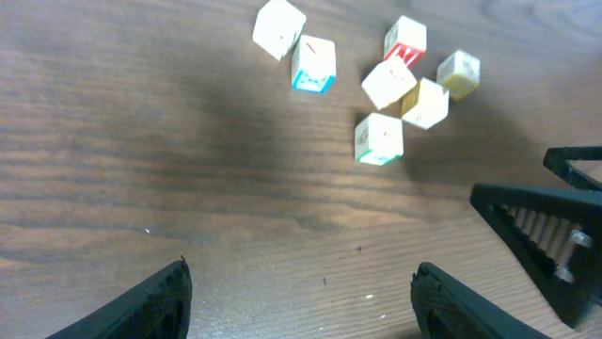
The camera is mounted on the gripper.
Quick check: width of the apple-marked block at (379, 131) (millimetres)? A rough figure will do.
38 mm

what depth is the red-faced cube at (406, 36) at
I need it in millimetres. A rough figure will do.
288 mm

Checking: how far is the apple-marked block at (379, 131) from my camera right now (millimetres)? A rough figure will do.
244 mm

